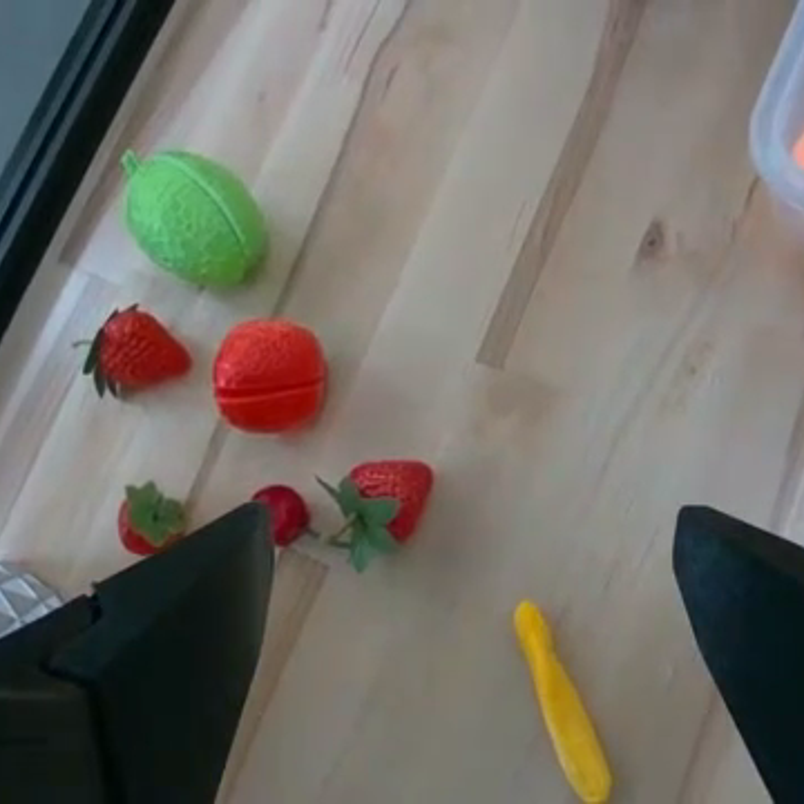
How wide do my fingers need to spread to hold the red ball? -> about 41 millimeters
